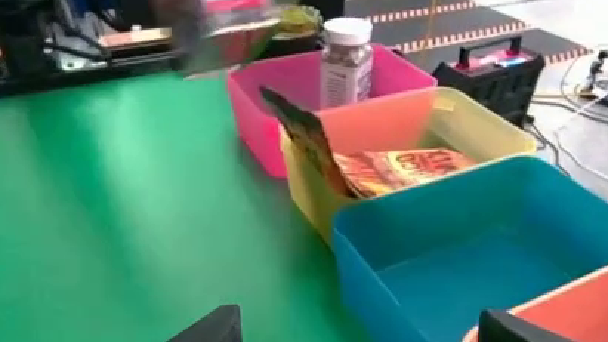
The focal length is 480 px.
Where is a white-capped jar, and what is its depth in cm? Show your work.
Pixel: (345, 64)
Edges: (321, 62), (372, 62)
Size in pixels = 372 − 321 = 51 px
Real size ≈ 5.0 cm
Depth = focal length × real size / size in pixels = 480 × 5.0 / 51 = 47.1 cm
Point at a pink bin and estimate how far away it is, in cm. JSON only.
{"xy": [289, 73], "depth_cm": 50.6}
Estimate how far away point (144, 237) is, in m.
0.389
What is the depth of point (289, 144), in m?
0.383
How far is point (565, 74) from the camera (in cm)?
277.2
